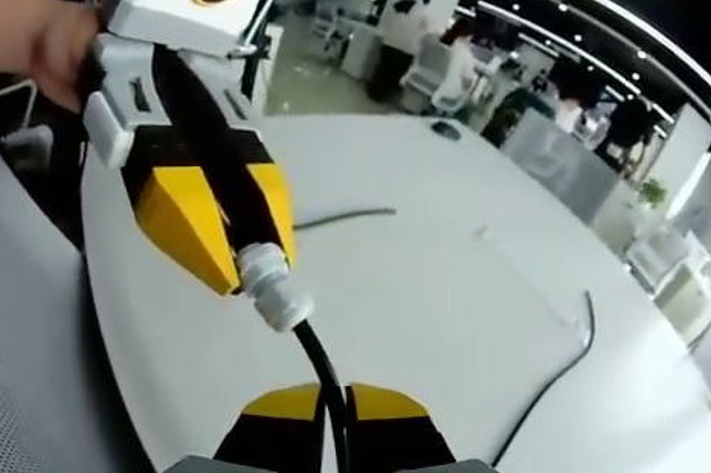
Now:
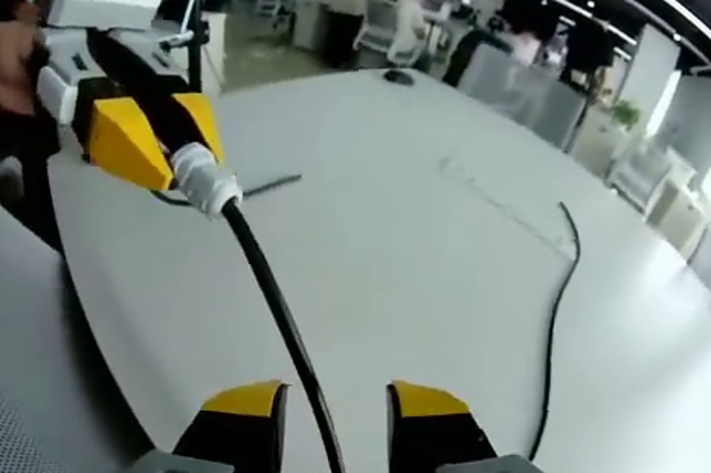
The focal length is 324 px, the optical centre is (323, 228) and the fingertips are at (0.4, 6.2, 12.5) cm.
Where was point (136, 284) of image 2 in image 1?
[159, 307]
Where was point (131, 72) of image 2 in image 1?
[201, 123]
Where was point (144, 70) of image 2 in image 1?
[216, 121]
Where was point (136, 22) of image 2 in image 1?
[214, 48]
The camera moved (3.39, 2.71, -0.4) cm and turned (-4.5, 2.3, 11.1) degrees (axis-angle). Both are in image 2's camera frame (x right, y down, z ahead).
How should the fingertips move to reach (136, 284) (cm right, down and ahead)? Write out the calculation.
In image 1: (159, 307)
Lens distortion: too large to triangulate
Estimated depth: about 28.6 cm
Right of the camera: about -19.1 cm
Down from the camera: about 5.7 cm
Offset = (right, down, depth) - fingertips = (-19.1, 5.7, 28.6) - (0.4, 6.2, 12.5) = (-19.5, -0.5, 16.1) cm
Between the fingers? no
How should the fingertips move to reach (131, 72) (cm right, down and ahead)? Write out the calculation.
In image 1: (201, 123)
Lens distortion: too large to triangulate
Estimated depth: about 13.9 cm
Right of the camera: about -10.5 cm
Down from the camera: about -8.5 cm
Offset = (right, down, depth) - fingertips = (-10.5, -8.5, 13.9) - (0.4, 6.2, 12.5) = (-10.9, -14.7, 1.4) cm
Between the fingers? no
